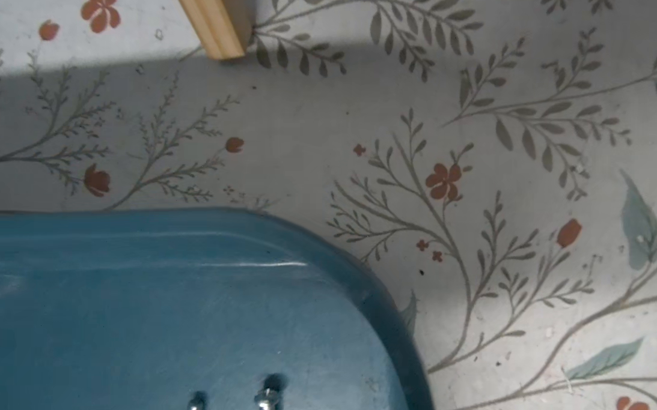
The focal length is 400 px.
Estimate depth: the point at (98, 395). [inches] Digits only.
7.1
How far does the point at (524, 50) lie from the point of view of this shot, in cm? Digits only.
14.0
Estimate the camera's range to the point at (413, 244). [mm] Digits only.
149
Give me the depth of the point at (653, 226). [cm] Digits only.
12.5
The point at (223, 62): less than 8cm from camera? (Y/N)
N
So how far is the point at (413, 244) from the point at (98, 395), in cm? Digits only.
14.3
